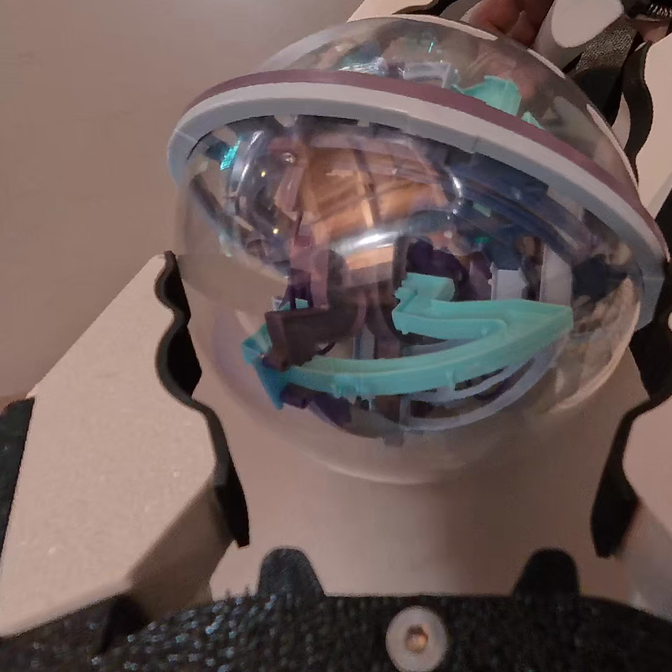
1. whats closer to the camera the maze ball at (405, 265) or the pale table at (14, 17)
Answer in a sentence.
Looking at the maze ball at (405, 265) and the pale table at (14, 17), the camera sits closer to the maze ball.
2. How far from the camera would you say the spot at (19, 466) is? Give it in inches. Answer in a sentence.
Looking through the camera, the spot at (19, 466) is about 3.2 in away.
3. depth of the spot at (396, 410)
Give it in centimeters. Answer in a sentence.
Relative to the camera, the spot at (396, 410) sits at a depth of 13.3 cm.
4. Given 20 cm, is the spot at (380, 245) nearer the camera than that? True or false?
True
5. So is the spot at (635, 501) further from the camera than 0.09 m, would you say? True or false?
False
